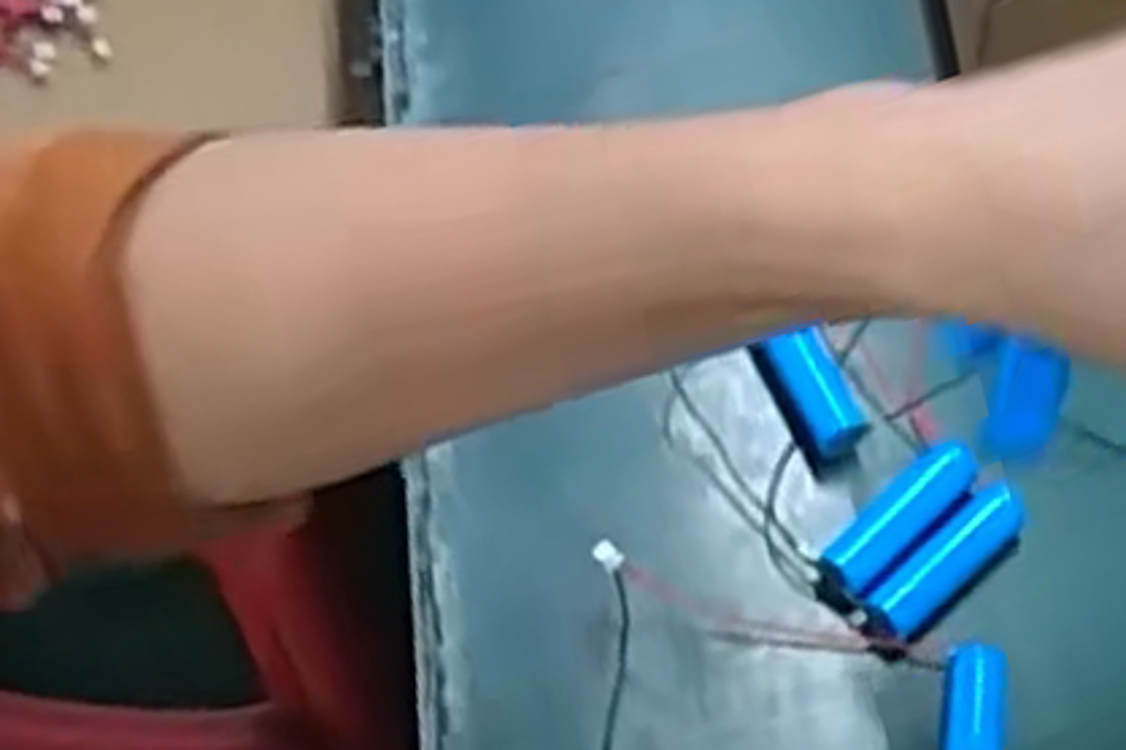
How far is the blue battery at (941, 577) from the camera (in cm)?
46.1
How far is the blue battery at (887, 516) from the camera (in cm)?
46.4
